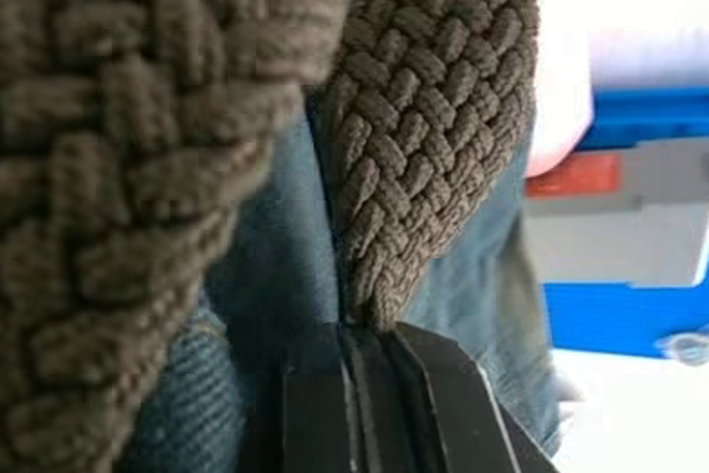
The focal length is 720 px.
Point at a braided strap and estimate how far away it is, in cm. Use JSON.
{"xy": [428, 102], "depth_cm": 8.3}
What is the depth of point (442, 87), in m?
0.083
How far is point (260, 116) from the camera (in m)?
0.057
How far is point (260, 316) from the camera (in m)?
0.086
